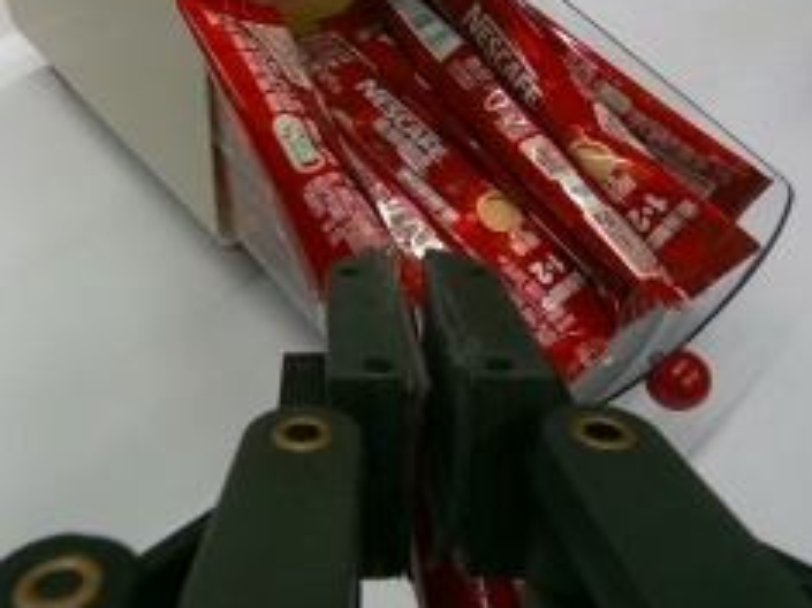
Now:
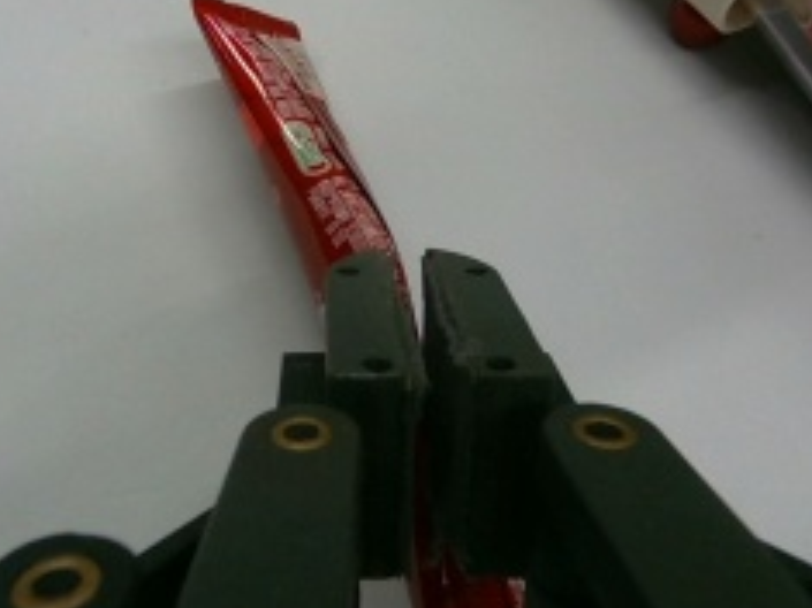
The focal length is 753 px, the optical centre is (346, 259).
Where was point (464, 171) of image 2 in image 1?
[47, 399]
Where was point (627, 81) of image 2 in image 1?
[183, 286]
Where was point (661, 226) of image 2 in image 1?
[194, 402]
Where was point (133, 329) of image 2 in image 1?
out of view
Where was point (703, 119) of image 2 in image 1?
[239, 303]
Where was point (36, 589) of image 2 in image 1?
on the gripper
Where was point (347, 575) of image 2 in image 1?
on the gripper
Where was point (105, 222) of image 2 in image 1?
out of view
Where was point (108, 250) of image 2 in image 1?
out of view
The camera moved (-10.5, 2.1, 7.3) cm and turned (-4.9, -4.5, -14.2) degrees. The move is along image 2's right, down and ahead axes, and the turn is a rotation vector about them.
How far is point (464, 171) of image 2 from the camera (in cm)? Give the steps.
In image 1: (47, 399)
Lens distortion: small
Corrected for the turn = (47, 399) rotated by (4.9, 4.5, 14.2) degrees = (99, 264)
Parallax in x = 99 - 464 = -365 px
Pixels from centre = 99 - 346 = -247 px
Depth = (focal length · move right - pixels from centre · move ahead) / parallax = (753 · (-10.5) - (-247) · 7.3) / (-365) = (-7906.5 - (-1803.1)) / (-365) = -6103.4 / (-365) = 16.7 cm
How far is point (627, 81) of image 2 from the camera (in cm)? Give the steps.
In image 1: (183, 286)
Lens distortion: small
Corrected for the turn = (183, 286) rotated by (4.9, 4.5, 14.2) degrees = (249, 189)
Parallax in x = 249 - 627 = -378 px
Pixels from centre = 249 - 346 = -97 px
Depth = (focal length · move right - pixels from centre · move ahead) / parallax = (753 · (-10.5) - (-97) · 7.3) / (-378) = (-7906.5 - (-708.1)) / (-378) = -7198.4 / (-378) = 19.0 cm
